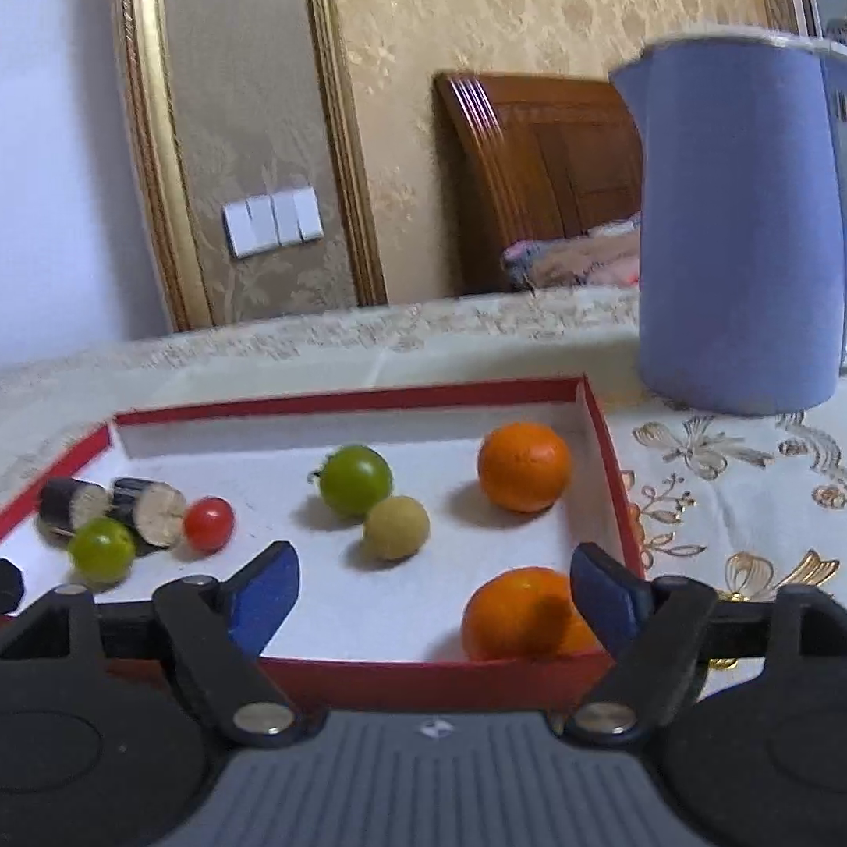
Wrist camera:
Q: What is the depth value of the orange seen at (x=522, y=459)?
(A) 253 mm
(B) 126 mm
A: (A)
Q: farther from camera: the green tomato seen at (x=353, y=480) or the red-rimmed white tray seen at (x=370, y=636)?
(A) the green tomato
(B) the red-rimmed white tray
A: (A)
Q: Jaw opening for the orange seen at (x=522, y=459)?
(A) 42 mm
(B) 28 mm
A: (A)
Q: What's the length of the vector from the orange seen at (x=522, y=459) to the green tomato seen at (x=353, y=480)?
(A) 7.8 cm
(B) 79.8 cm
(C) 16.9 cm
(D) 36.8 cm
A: (A)
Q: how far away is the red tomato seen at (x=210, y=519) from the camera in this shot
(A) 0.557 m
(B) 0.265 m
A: (B)
